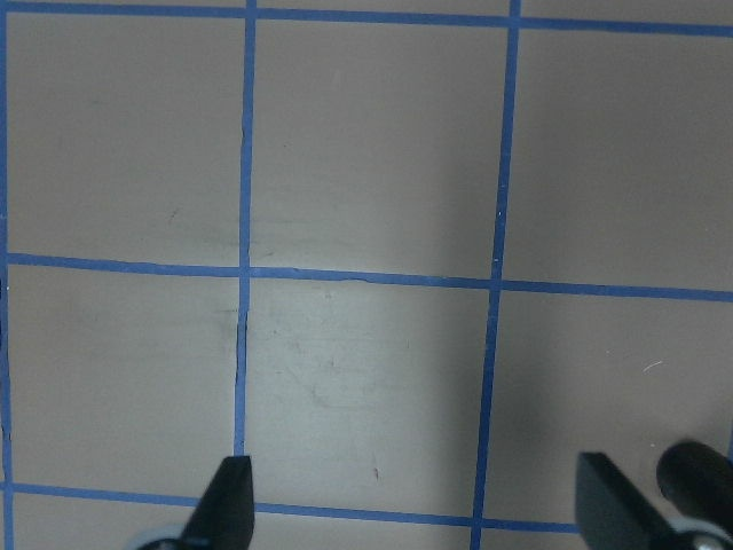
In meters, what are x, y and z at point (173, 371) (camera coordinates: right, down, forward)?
(-0.195, 0.097, 0.523)

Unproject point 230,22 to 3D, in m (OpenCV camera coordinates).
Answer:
(-0.129, -0.231, 0.487)

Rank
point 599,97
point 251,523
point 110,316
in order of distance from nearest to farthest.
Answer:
point 251,523
point 599,97
point 110,316

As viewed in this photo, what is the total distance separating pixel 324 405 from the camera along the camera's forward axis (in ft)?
1.708

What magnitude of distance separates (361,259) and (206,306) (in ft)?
0.517

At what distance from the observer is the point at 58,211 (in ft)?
1.678

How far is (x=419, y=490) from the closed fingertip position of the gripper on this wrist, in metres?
0.399

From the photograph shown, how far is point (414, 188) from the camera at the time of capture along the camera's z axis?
49.5 centimetres

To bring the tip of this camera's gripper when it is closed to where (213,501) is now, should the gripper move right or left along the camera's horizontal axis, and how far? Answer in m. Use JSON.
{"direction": "left", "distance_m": 0.048}

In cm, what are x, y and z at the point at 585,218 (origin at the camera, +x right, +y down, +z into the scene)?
(19.9, -5.2, 49.2)

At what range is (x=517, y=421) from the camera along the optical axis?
514 millimetres

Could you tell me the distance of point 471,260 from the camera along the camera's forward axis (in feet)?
1.641

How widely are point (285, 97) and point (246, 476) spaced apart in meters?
0.417

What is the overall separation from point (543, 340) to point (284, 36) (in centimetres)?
37.3

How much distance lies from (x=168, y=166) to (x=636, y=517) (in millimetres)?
487

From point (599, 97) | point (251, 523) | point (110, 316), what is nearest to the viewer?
point (251, 523)

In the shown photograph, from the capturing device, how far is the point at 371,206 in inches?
19.63

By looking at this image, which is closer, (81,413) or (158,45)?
(158,45)

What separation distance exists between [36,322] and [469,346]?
427 millimetres

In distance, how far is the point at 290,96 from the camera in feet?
1.611

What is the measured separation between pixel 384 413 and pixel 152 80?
1.262ft

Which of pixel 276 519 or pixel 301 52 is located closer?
pixel 301 52

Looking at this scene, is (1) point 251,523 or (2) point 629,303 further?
(2) point 629,303

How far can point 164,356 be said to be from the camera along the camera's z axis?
522 millimetres

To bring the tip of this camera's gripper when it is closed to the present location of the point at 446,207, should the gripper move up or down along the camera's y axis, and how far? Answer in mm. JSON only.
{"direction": "up", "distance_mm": 120}

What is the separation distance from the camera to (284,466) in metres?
0.529

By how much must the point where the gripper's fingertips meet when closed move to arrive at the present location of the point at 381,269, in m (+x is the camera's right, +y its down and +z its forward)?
(-0.002, -0.062, 0.344)
